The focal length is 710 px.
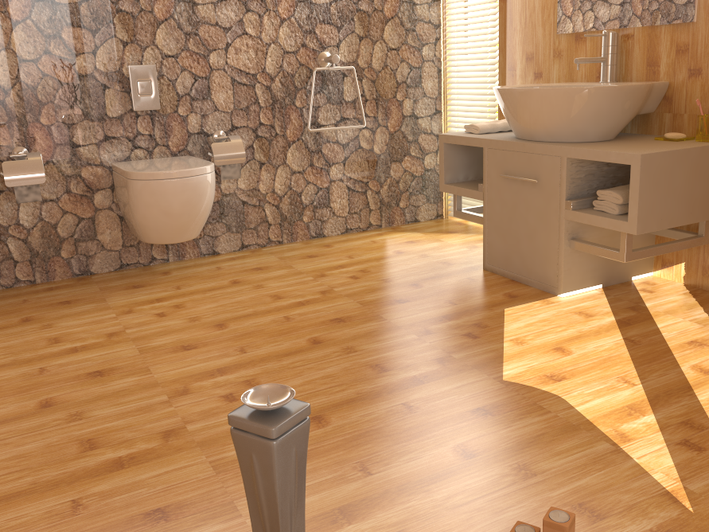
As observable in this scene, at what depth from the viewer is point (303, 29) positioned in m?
3.48

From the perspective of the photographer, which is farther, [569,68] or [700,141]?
[569,68]

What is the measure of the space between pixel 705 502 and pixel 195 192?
7.08 feet

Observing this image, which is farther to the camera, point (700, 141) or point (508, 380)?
point (700, 141)

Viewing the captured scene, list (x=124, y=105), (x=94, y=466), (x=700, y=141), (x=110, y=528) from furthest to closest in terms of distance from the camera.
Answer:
(x=124, y=105), (x=700, y=141), (x=94, y=466), (x=110, y=528)

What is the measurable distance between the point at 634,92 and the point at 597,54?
1.66 ft

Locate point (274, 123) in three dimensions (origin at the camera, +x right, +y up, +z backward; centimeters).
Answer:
(-40, 71, -351)

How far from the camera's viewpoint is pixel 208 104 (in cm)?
334

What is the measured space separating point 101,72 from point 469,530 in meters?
2.56

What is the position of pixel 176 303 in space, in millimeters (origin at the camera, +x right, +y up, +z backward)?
(-710, -150, -2818)

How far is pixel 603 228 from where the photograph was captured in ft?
8.88

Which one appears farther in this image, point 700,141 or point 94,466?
point 700,141

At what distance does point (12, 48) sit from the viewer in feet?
9.55

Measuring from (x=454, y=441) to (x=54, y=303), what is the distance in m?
1.91

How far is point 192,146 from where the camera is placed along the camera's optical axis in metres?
3.35

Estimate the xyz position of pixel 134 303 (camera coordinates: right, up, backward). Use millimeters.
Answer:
(-886, -152, -2843)

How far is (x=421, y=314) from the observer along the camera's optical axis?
2.57 m

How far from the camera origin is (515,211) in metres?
2.84

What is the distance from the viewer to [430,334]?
2380mm

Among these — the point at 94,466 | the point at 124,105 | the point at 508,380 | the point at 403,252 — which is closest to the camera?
the point at 94,466

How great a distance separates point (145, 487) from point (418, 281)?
163 cm

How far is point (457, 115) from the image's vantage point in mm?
3897

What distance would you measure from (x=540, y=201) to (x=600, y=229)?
25 cm
